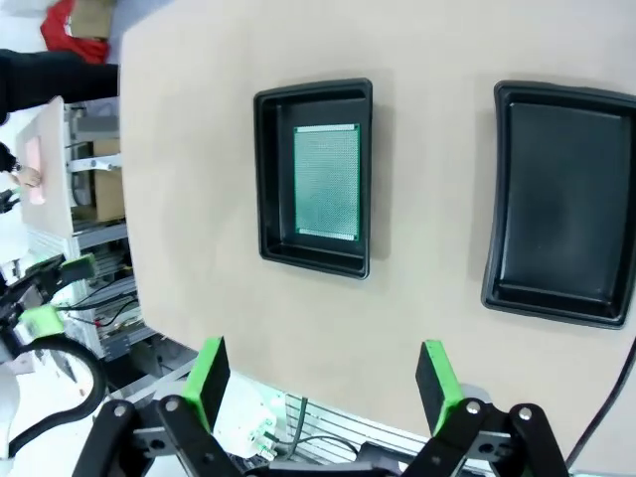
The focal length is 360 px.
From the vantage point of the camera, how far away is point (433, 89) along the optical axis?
0.292 meters

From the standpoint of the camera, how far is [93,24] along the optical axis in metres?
1.869

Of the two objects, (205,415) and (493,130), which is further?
(493,130)

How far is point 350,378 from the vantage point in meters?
0.416

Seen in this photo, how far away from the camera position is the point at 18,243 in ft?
6.425

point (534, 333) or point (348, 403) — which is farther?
point (348, 403)

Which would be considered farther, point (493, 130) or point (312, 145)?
point (312, 145)

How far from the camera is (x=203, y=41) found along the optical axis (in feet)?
1.381

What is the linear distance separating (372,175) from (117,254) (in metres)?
2.104

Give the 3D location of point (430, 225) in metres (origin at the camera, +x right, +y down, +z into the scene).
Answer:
(0.107, -0.021, 0.325)

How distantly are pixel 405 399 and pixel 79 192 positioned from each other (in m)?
1.968

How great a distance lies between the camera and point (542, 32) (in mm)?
224

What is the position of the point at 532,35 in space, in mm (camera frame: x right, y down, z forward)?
(187, -185, 230)

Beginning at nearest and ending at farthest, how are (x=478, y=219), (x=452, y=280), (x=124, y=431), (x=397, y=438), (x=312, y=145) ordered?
(x=124, y=431) < (x=478, y=219) < (x=452, y=280) < (x=312, y=145) < (x=397, y=438)

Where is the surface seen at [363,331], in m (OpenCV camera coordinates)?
(0.051, 0.094, 0.391)

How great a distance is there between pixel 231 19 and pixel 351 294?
38.1cm

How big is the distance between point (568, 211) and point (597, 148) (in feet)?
0.202

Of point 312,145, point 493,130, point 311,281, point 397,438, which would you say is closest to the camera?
point 493,130

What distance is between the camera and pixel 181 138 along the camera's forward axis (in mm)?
482

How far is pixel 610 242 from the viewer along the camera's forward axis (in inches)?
9.16

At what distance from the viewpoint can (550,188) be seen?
0.839ft

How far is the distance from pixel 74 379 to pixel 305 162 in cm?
196.1

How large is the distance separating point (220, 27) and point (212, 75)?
69 millimetres
